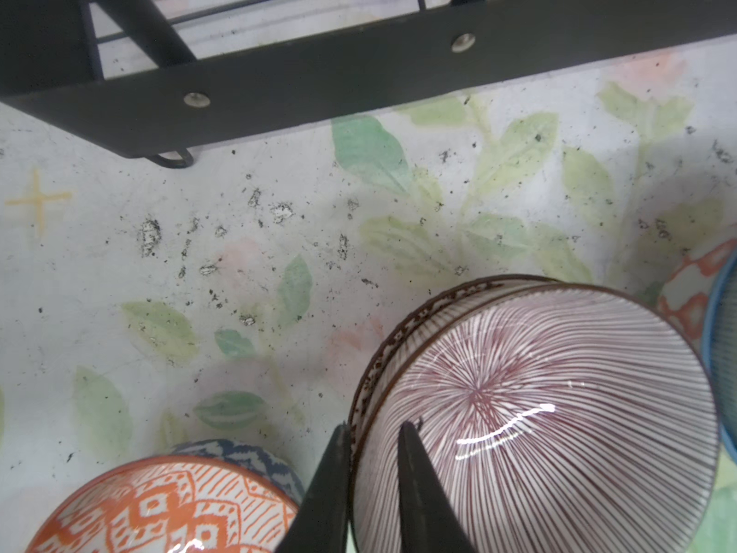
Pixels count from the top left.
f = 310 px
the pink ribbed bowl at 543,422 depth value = 12.2 cm
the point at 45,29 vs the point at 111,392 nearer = the point at 45,29
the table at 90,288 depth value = 16.6 cm
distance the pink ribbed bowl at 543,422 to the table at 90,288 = 22.4 cm
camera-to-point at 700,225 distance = 16.7 cm
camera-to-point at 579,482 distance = 11.5 cm
